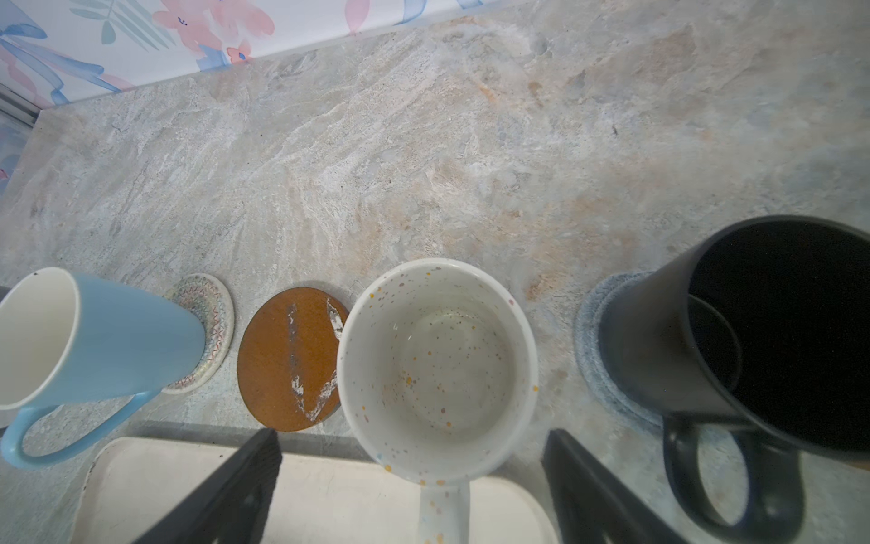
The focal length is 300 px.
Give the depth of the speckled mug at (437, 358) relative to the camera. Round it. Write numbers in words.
twenty-two centimetres
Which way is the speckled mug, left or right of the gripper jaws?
right
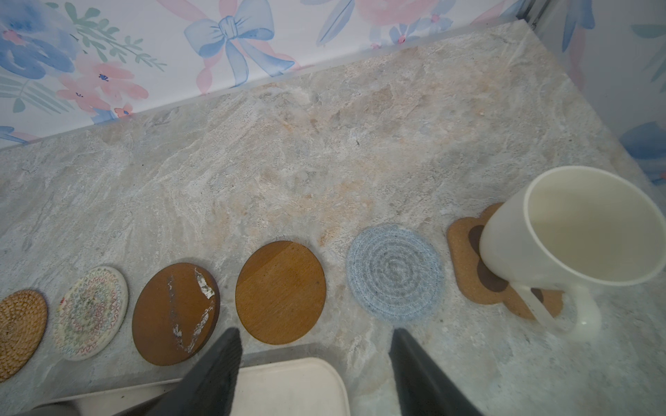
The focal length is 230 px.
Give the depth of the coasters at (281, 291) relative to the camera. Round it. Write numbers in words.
twenty-seven centimetres
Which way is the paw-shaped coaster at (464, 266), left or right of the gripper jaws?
right
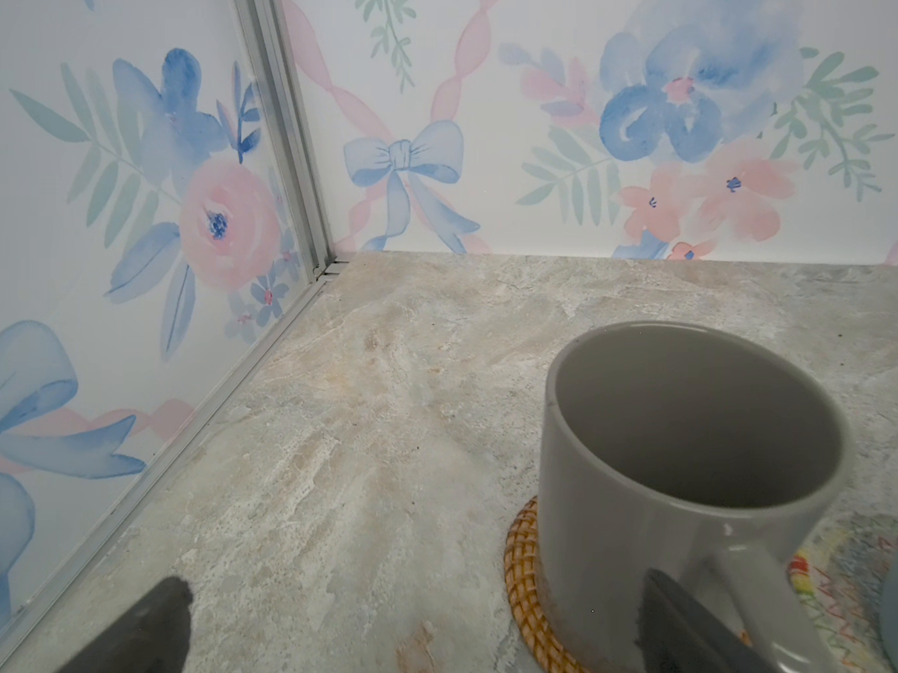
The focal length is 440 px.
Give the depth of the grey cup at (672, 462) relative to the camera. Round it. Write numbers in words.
nineteen centimetres
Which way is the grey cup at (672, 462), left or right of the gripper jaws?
right
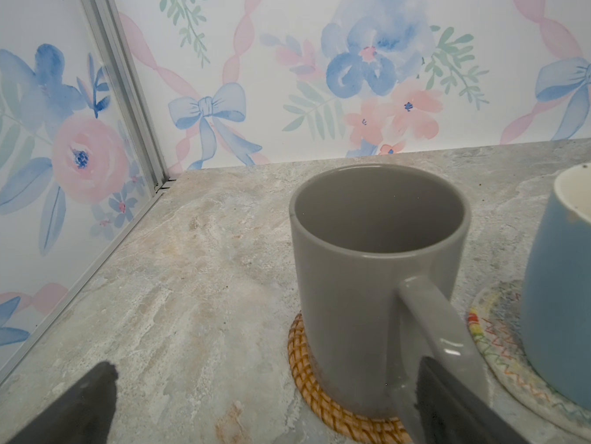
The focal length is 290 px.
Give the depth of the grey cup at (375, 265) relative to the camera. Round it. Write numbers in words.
eleven centimetres
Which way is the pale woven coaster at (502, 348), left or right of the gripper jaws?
right
